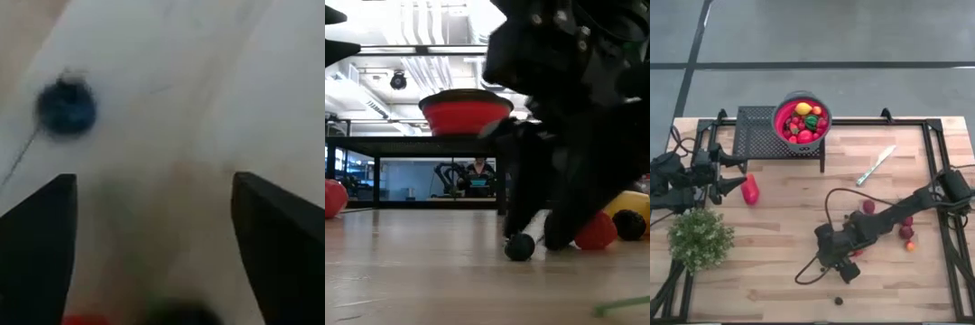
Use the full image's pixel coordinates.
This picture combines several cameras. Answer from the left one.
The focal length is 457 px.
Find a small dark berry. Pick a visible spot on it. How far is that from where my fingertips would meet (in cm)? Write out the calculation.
Where the fingertips would meet: at (164, 199), depth: about 10.9 cm
Small dark berry: at (65, 108), depth: about 10.8 cm
Forward = object depth - fingertip depth = 10.8 - 10.9 = -0.1 cm
Right of the fingertips: about -2.4 cm
Down from the fingertips: about -2.2 cm
Distance = sqrt(forward^2 + right^2 + down^2) = sqrt((-0.1)^2 + (-2.4)^2 + (-2.2)^2) = 3.3 cm
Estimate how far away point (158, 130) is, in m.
0.112
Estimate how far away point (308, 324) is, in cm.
7.3
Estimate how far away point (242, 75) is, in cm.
11.5
